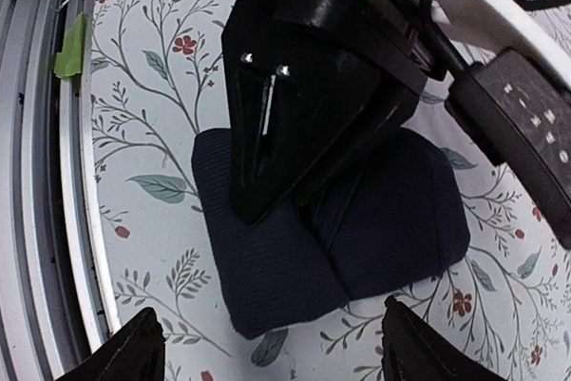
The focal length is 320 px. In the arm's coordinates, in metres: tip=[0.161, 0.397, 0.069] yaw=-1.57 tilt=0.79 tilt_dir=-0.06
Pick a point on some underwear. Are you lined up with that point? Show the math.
Underwear: at (276, 265)
Where the gripper would land if lowered straight down: (270, 317)
Error right in the image ≈ 0.003 m
Error up in the image ≈ 0.020 m
Image right, in the arm's axes = (cos(yaw), sin(yaw)) = (cos(-1.57), sin(-1.57)) = (0.001, -1.000)
Image up, in the arm's axes = (-sin(yaw), cos(yaw)) = (1.000, 0.001)
Move = error right × image right + error up × image up = 0.003 × (0.001, -1.000) + 0.020 × (1.000, 0.001) = (0.020, -0.003) m
New position = tip + move = (0.161, 0.397) + (0.020, -0.003) = (0.181, 0.394) m
Distance to move = √(0.020² + (-0.003)²) = 0.02022 m
Lined up (within 0.02 m)? 0.02022 ≥ 0.02, so no
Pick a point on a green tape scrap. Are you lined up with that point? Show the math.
Green tape scrap: at (72, 47)
Where the gripper would land if lowered straight down: (270, 317)
Error right in the image ≈ -0.145 m
Error up in the image ≈ 0.172 m
Image right, in the arm's axes = (cos(yaw), sin(yaw)) = (cos(-1.57), sin(-1.57)) = (0.001, -1.000)
Image up, in the arm's axes = (-sin(yaw), cos(yaw)) = (1.000, 0.001)
Move = error right × image right + error up × image up = -0.145 × (0.001, -1.000) + 0.172 × (1.000, 0.001) = (0.172, 0.145) m
New position = tip + move = (0.161, 0.397) + (0.172, 0.145) = (0.333, 0.542) m
Distance to move = √(0.172² + 0.145²) = 0.225 m
Lined up (within 0.02 m)? 0.225 ≥ 0.02, so no
